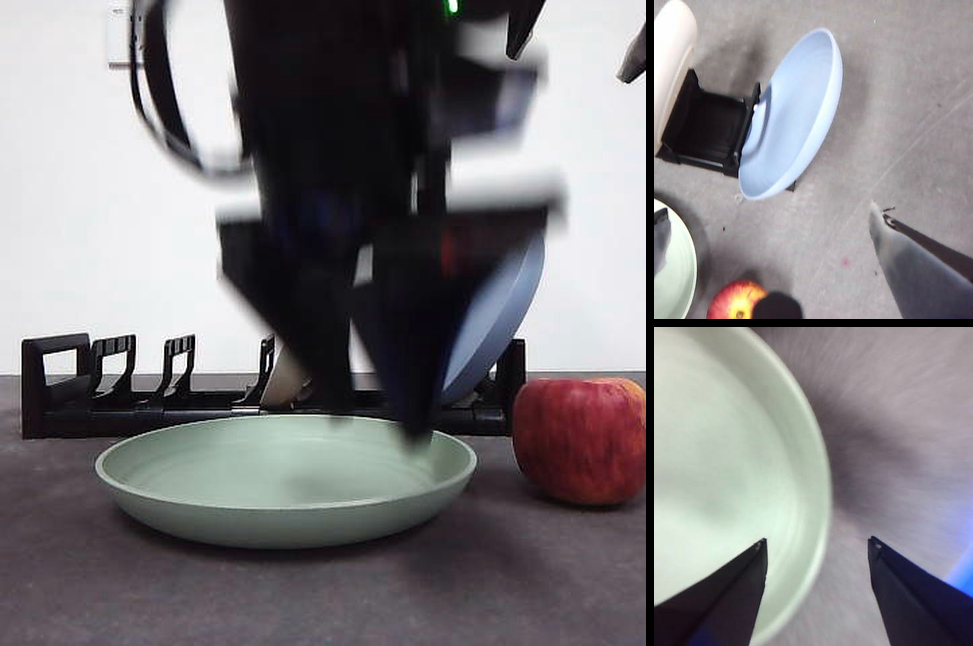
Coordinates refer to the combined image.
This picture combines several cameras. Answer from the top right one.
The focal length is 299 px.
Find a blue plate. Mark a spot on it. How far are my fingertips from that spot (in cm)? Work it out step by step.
Where the fingertips would meet: pixel (771, 215), depth ~ 13.4 cm
Blue plate: pixel (796, 113), depth ~ 35.1 cm
Ahead = object depth - fingertip depth = 35.1 - 13.4 = 21.7 cm
Right of the fingertips ~ 2.9 cm
Down from the fingertips ~ -7.8 cm
Distance = sqrt(ahead**2 + right**2 + down**2) = sqrt(21.7**2 + 2.9**2 + (-7.8)**2) = 23.2 cm
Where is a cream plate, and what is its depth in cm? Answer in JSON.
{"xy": [654, 83], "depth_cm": 26.5}
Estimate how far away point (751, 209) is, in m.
0.40
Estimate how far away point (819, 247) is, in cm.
37.6
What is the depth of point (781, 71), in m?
0.39
